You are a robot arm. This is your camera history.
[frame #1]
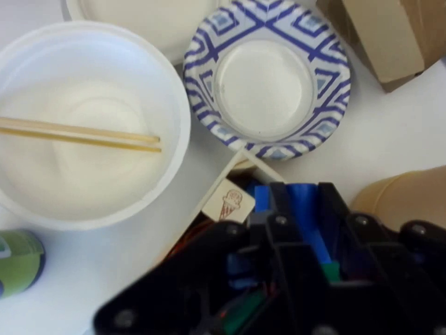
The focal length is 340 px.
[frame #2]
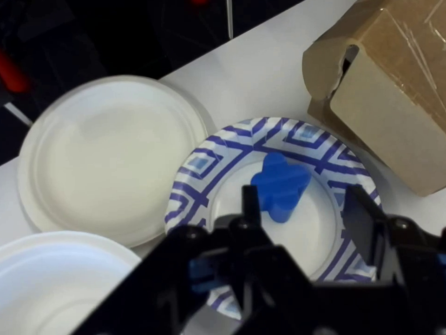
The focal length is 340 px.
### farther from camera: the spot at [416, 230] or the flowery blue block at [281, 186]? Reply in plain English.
Of the spot at [416, 230] and the flowery blue block at [281, 186], the camera is farther from the flowery blue block at [281, 186].

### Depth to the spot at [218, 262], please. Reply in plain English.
Measured from the camera, the spot at [218, 262] is 0.117 metres away.

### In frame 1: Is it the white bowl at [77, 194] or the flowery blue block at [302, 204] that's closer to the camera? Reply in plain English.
Between the white bowl at [77, 194] and the flowery blue block at [302, 204], the one that comes first in depth is the flowery blue block.

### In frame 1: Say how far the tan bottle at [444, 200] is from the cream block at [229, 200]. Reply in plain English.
The actual distance between the tan bottle at [444, 200] and the cream block at [229, 200] is close to 0.142 metres.

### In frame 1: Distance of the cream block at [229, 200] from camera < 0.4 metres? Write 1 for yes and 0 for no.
1

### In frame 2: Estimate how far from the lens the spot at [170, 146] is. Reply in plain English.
The spot at [170, 146] sits 0.294 metres from the camera.

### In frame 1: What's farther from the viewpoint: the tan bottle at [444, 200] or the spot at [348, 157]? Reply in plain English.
Comparing how far the tan bottle at [444, 200] and the spot at [348, 157] are from the camera, the farther is the spot at [348, 157].

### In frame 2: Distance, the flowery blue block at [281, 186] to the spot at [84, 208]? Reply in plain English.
Straight-line distance, the flowery blue block at [281, 186] to the spot at [84, 208]: 0.157 metres.

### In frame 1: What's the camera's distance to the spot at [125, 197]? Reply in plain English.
The distance from the camera to the spot at [125, 197] is 0.276 metres.

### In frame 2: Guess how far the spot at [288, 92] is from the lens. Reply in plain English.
In camera coordinates, the spot at [288, 92] has a depth of 0.317 metres.

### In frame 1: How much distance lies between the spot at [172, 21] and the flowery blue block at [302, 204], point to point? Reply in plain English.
The vector from the spot at [172, 21] to the flowery blue block at [302, 204] has a length of 0.252 metres.

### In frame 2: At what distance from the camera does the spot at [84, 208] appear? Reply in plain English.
The estimated depth of the spot at [84, 208] from the camera is 0.276 metres.

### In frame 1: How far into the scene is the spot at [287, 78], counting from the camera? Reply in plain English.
The distance from the camera to the spot at [287, 78] is 0.338 metres.

